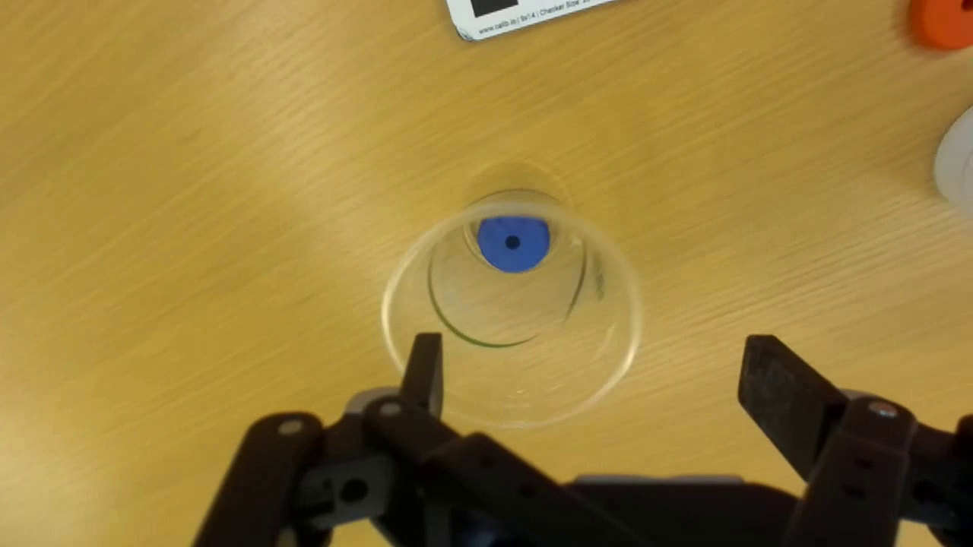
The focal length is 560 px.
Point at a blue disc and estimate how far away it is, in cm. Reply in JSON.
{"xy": [511, 236], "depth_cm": 29.2}
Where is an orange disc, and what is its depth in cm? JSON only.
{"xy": [933, 29], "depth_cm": 23.7}
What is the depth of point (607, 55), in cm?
25.9
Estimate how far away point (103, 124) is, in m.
0.292
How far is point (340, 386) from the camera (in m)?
0.363
